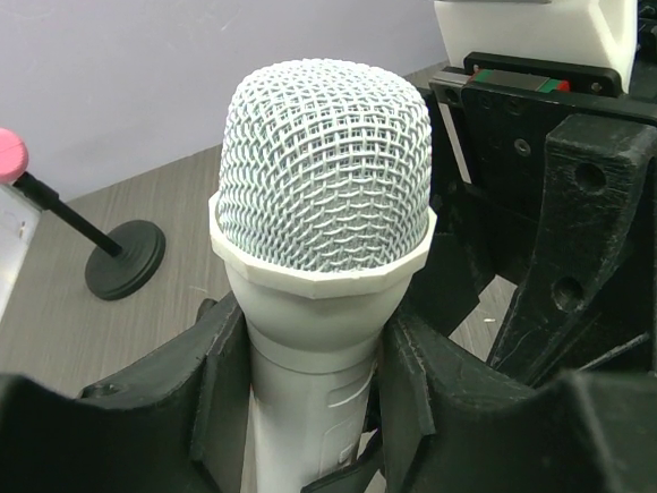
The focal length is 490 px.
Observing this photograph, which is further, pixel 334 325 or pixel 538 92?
pixel 538 92

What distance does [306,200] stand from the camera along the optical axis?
0.279 feet

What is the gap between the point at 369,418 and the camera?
5.93 inches

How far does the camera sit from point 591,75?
0.410 ft

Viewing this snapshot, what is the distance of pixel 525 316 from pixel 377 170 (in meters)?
0.078

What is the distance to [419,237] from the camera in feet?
0.318

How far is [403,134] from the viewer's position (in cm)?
8.7

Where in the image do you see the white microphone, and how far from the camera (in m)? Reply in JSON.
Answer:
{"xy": [326, 183], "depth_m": 0.084}

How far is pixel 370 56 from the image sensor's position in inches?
24.70

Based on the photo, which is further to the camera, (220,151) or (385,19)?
(220,151)

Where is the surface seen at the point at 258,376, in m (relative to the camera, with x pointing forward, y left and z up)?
(0.123, 0.017, -0.033)

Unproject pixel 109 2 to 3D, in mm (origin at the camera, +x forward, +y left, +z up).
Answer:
(555, 254, 282)

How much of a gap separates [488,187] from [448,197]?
14 mm

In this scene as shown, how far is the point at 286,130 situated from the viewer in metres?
0.084

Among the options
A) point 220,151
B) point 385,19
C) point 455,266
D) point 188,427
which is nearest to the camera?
point 188,427

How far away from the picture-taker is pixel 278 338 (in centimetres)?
10.4

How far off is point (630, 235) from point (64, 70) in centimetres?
68.3

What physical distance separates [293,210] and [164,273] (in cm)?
52.9
